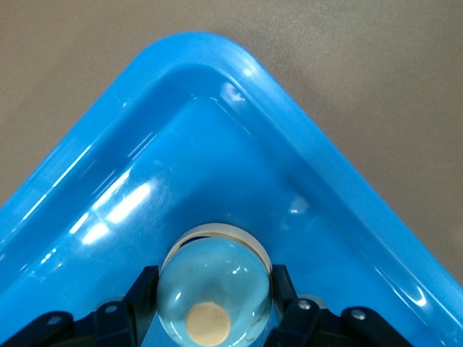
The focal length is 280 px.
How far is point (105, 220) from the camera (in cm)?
15.7
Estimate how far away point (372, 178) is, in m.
0.153
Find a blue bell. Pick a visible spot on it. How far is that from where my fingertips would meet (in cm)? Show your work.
Where the fingertips would meet: at (214, 276), depth ≈ 16.4 cm
Blue bell: at (215, 290), depth ≈ 11.9 cm
Forward = object depth - fingertip depth = 11.9 - 16.4 = -4.5 cm
Right of the fingertips ≈ 0.3 cm
Down from the fingertips ≈ -1.0 cm
Straight-line distance = sqrt(forward^2 + right^2 + down^2) = sqrt((-4.5)^2 + 0.3^2 + (-1.0)^2) = 4.6 cm
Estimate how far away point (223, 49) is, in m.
0.112
